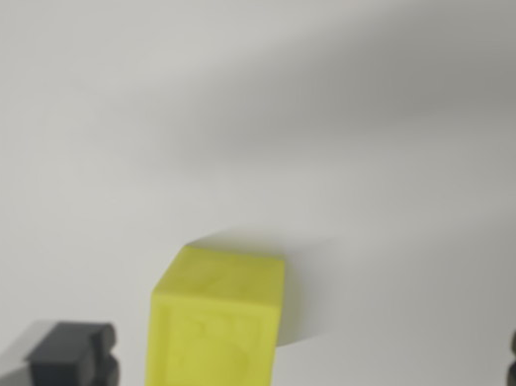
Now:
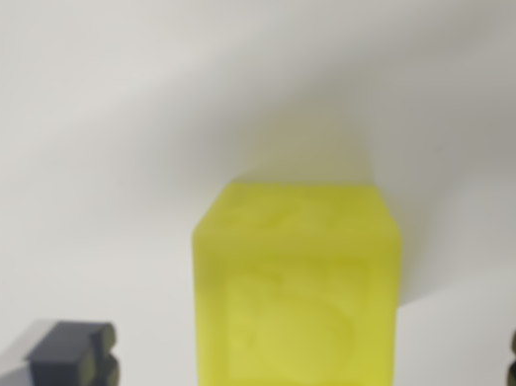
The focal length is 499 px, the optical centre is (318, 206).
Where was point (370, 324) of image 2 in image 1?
[258, 357]
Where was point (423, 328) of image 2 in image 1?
[311, 358]
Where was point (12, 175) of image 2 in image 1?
[30, 223]
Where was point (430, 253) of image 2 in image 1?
[320, 307]
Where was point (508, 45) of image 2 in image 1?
[380, 179]
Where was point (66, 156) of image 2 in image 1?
[71, 215]
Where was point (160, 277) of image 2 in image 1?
[128, 304]
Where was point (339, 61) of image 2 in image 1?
[268, 175]
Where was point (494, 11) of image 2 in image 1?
[372, 157]
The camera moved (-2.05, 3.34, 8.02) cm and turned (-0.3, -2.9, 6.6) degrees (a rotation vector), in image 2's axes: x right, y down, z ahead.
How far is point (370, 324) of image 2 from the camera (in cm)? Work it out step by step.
In image 1: (258, 357)
Lens distortion: small
Without the rotation = (258, 357) rotated by (0.3, 2.9, -6.6) degrees = (301, 358)
Shift in x = 301 − 370 = -69 px
Pixels from centre = 301 − 318 = -17 px
Depth = (focal length × move right − pixels from centre × move ahead) ÷ shift = (499 × (-2.05) − (-17) × 8.02) ÷ (-69) = (-1022.95 − (-136.34)) ÷ (-69) = -886.61 ÷ (-69) = 12.8 cm
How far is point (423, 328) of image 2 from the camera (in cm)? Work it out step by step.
In image 1: (311, 358)
Lens distortion: small
Without the rotation = (311, 358) rotated by (0.3, 2.9, -6.6) degrees = (354, 354)
Shift in x = 354 − 423 = -69 px
Pixels from centre = 354 − 318 = 36 px
Depth = (focal length × move right − pixels from centre × move ahead) ÷ shift = (499 × (-2.05) − 36 × 8.02) ÷ (-69) = (-1022.95 − 288.72) ÷ (-69) = -1311.67 ÷ (-69) = 19.0 cm
